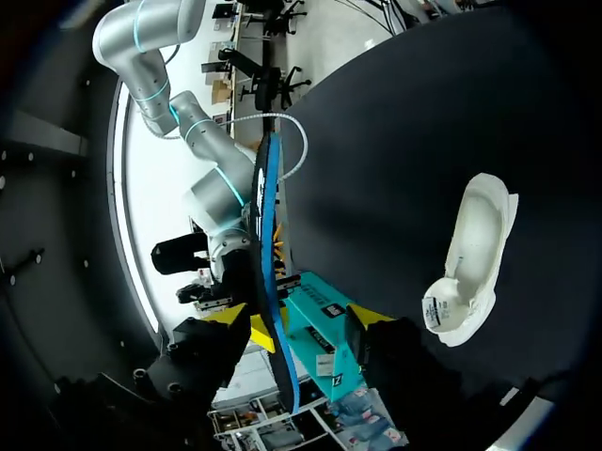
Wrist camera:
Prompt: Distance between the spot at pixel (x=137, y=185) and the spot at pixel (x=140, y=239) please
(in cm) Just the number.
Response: 86.0

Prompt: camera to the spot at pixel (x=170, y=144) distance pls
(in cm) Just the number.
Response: 237.7

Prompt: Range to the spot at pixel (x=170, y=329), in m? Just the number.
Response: 2.897

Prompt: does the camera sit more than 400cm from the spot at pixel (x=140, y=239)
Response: No

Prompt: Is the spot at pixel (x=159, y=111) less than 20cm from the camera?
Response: No

